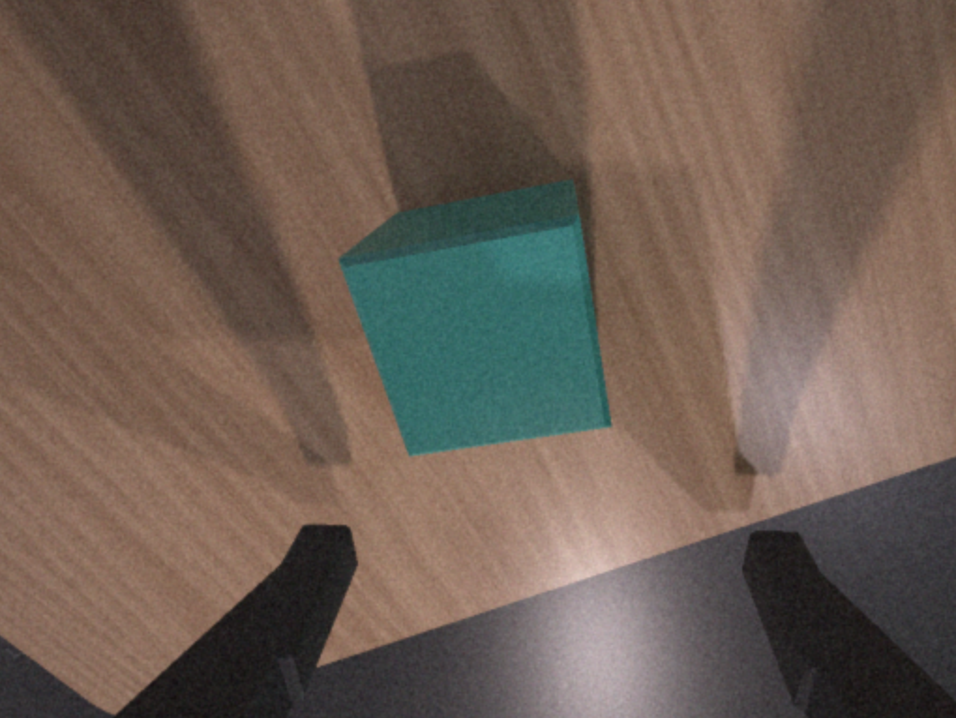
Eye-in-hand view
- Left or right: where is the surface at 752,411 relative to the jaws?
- Right
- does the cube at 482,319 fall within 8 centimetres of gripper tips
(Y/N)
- Y
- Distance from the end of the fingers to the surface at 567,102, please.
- 7.1 centimetres
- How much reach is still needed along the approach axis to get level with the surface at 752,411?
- 1.0 centimetres
